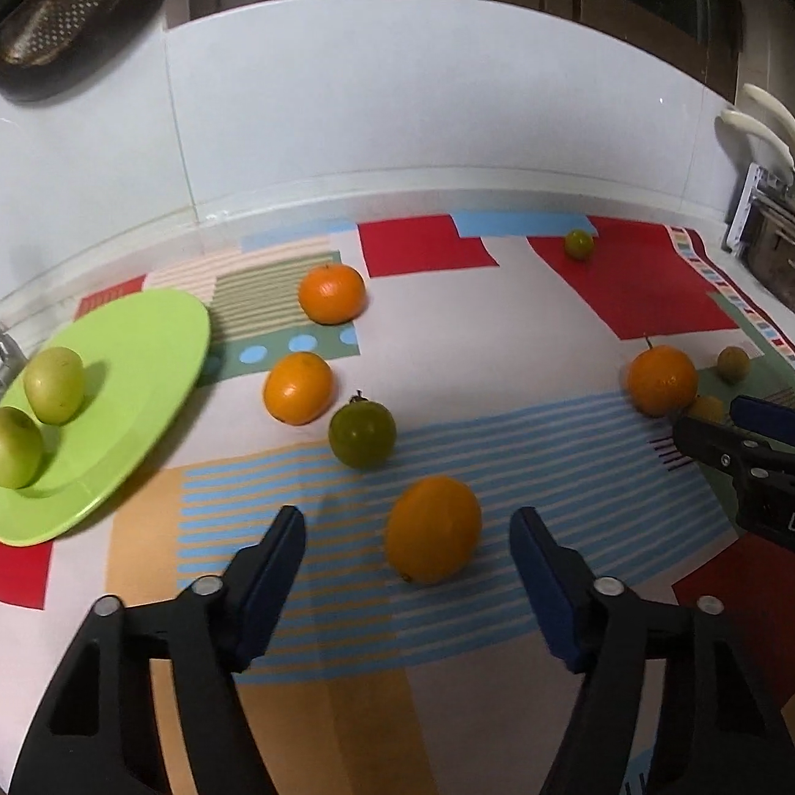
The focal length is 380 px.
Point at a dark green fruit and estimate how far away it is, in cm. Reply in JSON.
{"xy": [362, 434], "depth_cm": 14.6}
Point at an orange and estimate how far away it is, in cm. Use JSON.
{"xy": [297, 393], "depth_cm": 16.0}
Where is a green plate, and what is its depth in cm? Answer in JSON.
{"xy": [141, 346], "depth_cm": 21.0}
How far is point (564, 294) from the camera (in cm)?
25.5
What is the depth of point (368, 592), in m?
0.12
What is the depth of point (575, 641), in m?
0.06
